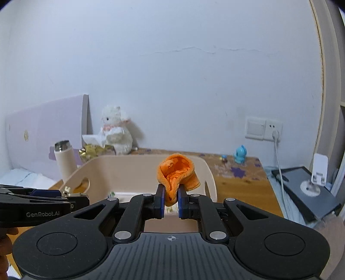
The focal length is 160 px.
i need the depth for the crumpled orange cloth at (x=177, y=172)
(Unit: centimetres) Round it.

15

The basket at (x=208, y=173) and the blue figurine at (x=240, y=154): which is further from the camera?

blue figurine

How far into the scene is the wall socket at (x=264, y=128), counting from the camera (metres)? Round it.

0.60

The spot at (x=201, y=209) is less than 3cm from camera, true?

No

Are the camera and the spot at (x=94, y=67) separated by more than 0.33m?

Yes

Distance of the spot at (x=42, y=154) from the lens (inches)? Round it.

35

